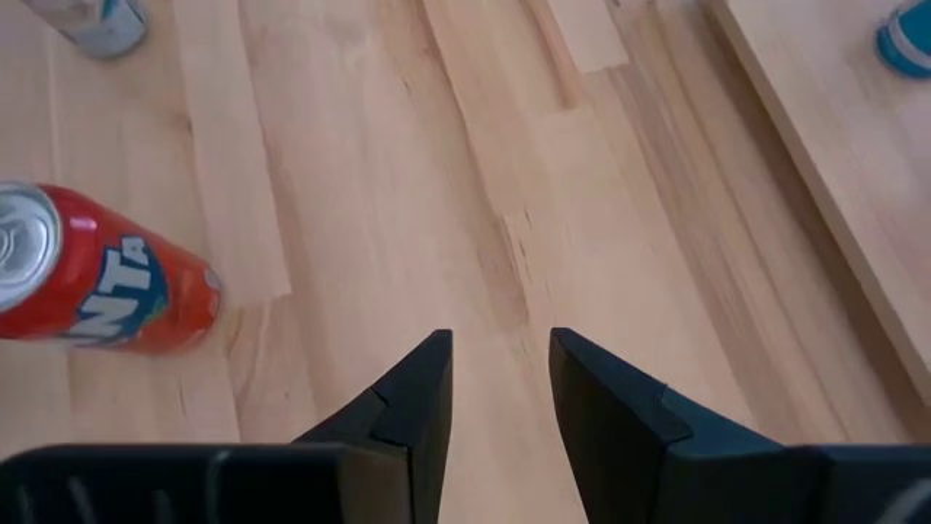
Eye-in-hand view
What are the components, in m, of the vector that starts at the fingertips and ends at the silver lid? Use camera axes x right, y down, z forward.

(-0.177, -0.035, 0.071)

